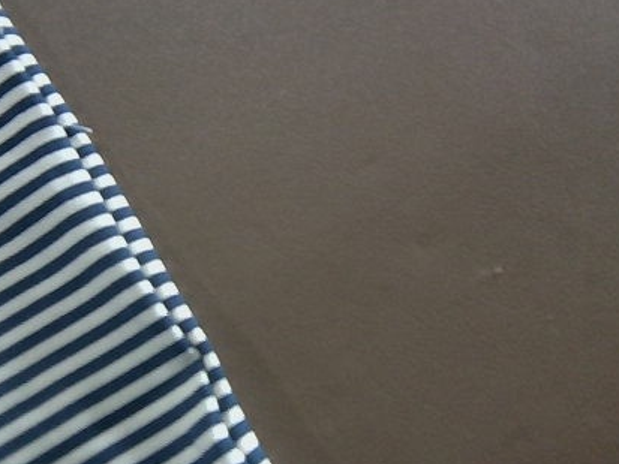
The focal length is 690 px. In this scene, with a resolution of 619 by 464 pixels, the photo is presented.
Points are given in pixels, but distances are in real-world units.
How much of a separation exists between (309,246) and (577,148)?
0.226 feet

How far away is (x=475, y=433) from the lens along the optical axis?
159 mm

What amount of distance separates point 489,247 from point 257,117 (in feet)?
0.21

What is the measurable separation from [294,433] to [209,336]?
30 mm

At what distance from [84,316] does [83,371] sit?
0.01 meters

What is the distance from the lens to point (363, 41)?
0.575 feet

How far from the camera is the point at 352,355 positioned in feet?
0.53

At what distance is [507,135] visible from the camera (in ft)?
0.56

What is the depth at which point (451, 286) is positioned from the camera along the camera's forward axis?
0.16 meters

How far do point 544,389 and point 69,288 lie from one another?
4.36 inches

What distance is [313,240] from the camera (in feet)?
0.55

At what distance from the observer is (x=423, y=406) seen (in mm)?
160

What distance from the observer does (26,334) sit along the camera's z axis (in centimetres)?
15.7

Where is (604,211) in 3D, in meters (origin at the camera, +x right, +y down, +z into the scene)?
(0.070, -0.005, 0.167)

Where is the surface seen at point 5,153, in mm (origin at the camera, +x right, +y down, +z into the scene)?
(-74, -19, 166)

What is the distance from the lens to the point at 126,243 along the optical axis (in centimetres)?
16.3

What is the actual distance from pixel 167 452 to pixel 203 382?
0.02 m

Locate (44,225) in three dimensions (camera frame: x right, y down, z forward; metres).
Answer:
(-0.063, -0.002, 0.162)
